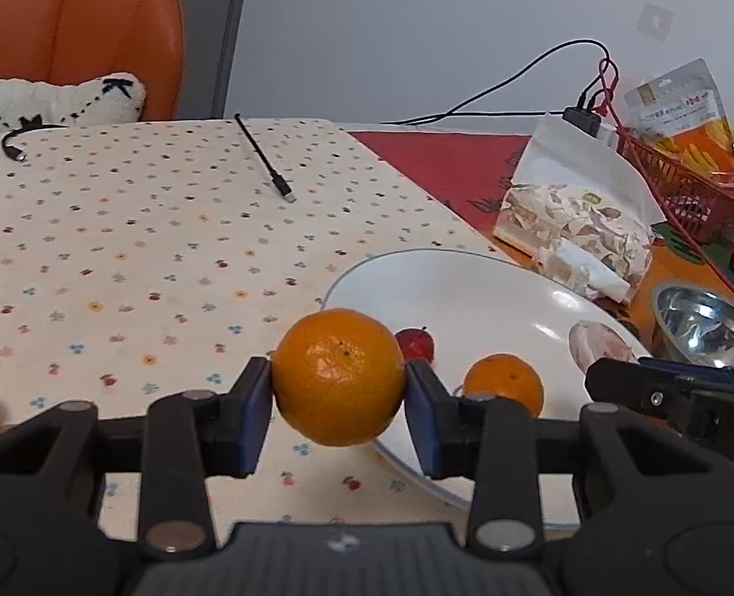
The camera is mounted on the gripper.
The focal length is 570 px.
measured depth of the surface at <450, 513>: 24cm
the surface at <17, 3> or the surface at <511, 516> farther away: the surface at <17, 3>
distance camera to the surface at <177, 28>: 74cm
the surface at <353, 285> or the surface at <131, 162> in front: the surface at <353, 285>
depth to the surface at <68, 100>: 70cm
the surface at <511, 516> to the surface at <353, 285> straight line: 24cm
